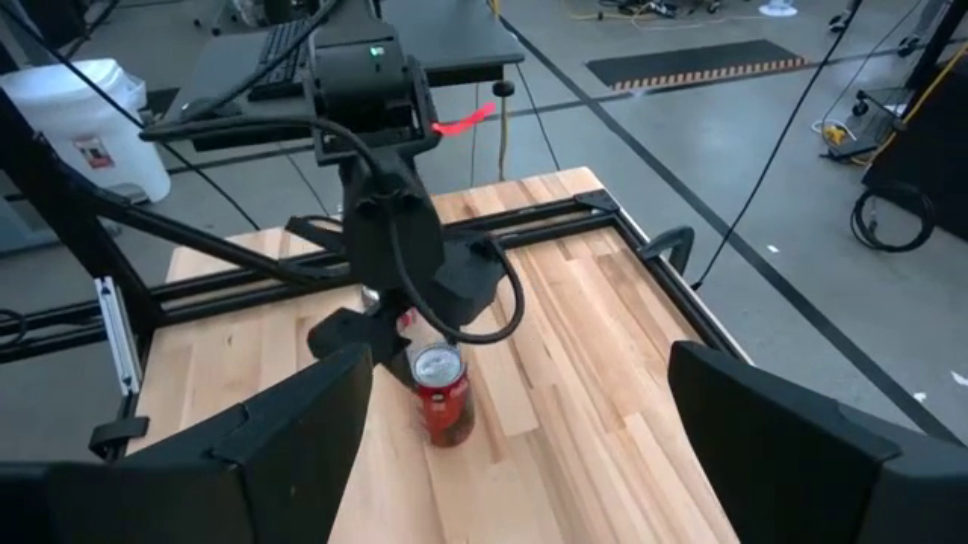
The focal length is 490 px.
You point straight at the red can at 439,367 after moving 2.0 inches to the left and 8.0 inches down.
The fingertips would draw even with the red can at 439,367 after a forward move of 13.1 inches.
